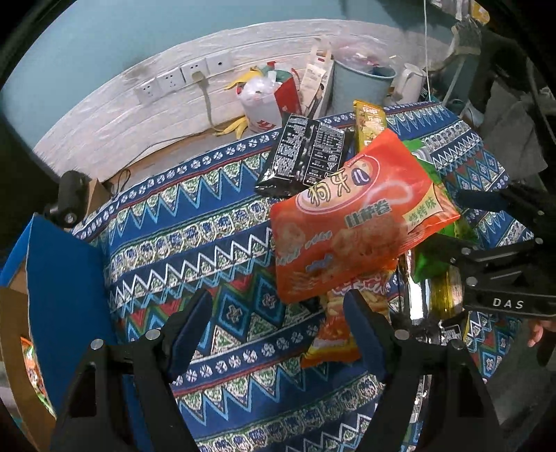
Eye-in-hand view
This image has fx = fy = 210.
I need to know: is the patterned cloth @ (209, 236) over 40 cm from the camera?
=> No.
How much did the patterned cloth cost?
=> I can't tell what the cloth cost from a photo.
In this picture, how far from the camera is the big orange-red bag @ (354, 222)?
=> 14.2 cm.
Find the depth of the black packet @ (305, 156).
=> 20.5 cm.
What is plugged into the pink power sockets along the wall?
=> The sockets are white, not pink.
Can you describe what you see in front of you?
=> Several shiny packets in orange, black, gold and green are piled on a dark blue patterned cloth, with black gripper parts reaching in from the bottom and right. Behind the cloth are white power sockets on a pale wooden panel, a grey bin and some assorted items. Part of a blue box shows at the left edge.
Estimate, in the real 3D scene, the distance from the spot at pixel (393, 202) to the patterned cloth @ (209, 236).
=> 16.4 cm.
